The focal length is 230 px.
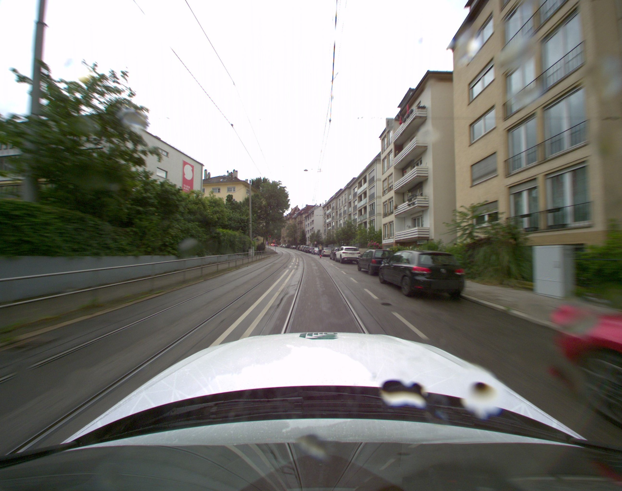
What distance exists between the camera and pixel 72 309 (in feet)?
18.3

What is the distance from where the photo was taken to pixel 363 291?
772 centimetres

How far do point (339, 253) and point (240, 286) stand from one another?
14.9 meters

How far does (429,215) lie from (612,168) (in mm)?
13196

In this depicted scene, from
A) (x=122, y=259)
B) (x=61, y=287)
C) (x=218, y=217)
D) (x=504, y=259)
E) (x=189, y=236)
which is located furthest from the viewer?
(x=218, y=217)

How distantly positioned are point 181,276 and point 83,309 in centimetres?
599

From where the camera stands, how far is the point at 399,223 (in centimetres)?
2584

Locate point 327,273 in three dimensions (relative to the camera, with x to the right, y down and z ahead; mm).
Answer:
(683, 1587, 12558)

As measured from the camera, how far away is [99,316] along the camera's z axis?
5.25 meters

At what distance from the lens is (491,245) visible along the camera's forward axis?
31.0ft

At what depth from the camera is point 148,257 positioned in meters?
11.1

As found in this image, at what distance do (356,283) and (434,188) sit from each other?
1533 centimetres

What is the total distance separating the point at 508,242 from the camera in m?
9.24

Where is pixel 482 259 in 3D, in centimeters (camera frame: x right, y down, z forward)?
(694, 61, 964)

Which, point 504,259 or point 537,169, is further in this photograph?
point 537,169

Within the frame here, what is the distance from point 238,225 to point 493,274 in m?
24.5

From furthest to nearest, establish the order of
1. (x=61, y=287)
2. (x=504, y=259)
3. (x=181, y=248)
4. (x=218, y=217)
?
(x=218, y=217), (x=181, y=248), (x=504, y=259), (x=61, y=287)

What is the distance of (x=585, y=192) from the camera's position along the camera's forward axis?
839cm

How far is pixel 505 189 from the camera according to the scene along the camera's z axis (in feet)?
37.9

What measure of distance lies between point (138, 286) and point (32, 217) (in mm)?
3410

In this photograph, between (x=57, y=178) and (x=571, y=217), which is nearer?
(x=57, y=178)

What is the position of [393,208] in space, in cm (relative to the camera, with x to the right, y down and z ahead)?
(877, -390, 2611)

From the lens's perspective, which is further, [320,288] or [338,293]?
[320,288]
